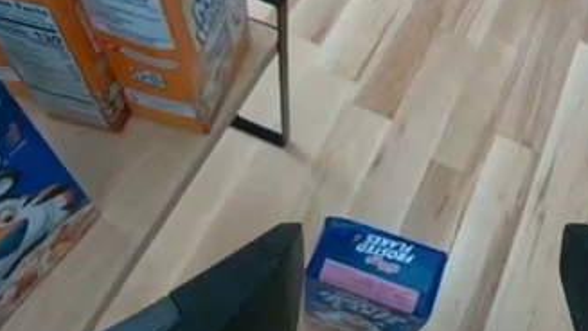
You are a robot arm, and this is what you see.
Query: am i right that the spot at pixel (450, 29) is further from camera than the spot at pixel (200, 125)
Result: Yes.
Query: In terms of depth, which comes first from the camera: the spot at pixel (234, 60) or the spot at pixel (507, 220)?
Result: The spot at pixel (234, 60).
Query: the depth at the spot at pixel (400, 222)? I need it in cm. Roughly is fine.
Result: 46 centimeters.
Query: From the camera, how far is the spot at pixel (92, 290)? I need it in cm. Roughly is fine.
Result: 30 centimeters.
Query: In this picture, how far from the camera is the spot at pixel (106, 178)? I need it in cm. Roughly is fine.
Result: 32 centimeters.
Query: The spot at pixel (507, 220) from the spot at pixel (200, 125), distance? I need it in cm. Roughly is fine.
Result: 27 centimeters.
